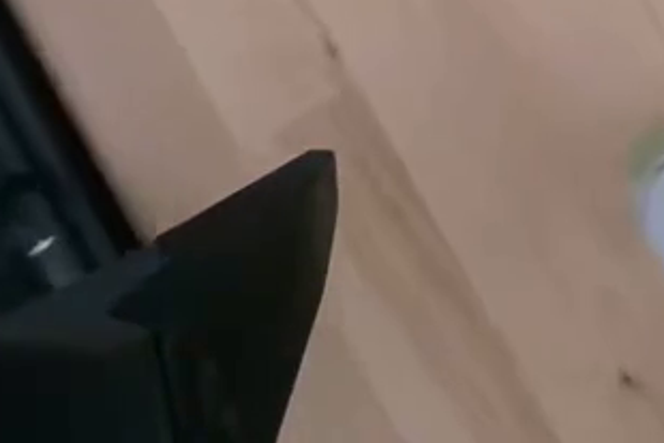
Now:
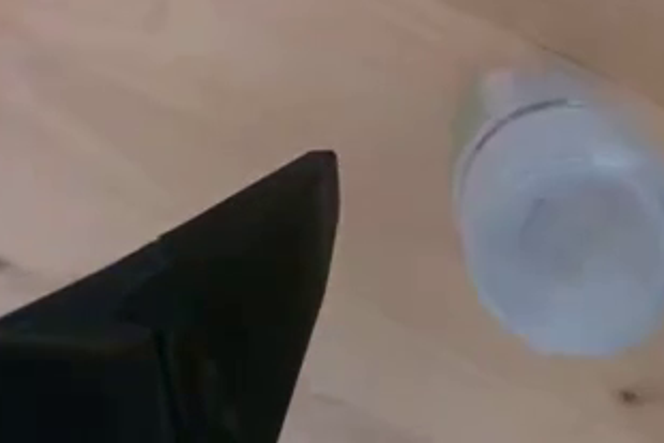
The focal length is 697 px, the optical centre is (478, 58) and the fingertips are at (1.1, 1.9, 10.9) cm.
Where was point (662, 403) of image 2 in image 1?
[643, 392]
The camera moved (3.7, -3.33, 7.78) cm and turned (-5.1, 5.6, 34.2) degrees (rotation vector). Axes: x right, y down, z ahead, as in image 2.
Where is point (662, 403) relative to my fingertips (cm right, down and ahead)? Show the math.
In image 1: (643, 392)
Lens distortion: small
With the camera's turn undone = (643, 392) rotated by (5.1, -5.6, -34.2) degrees = (704, 193)
Parallax in y = 193 - 403 = -210 px
Pixels from centre = 193 - 58 = 135 px
Depth = (focal length * move down - pixels from centre * move ahead) / parallax = (697 * (-3.33) - 135 * 7.78) / (-210) = (-2321.01 - 1050.3) / (-210) = -3371.31 / (-210) = 16.1 cm
Right of the camera = (x - centre x) * depth / focal length = (662 - 478) * 16.1 / 697 = 4.3 cm
Down from the camera = (y - centre y) * depth / focal length = (403 - 58) * 16.1 / 697 = 8.0 cm
From the fingertips = (right, down, depth) - fingertips = (4.3, 8.0, 16.1) - (1.1, 1.9, 10.9) = (3.2, 6.1, 5.2) cm
Is that point where the fingertips would close? no
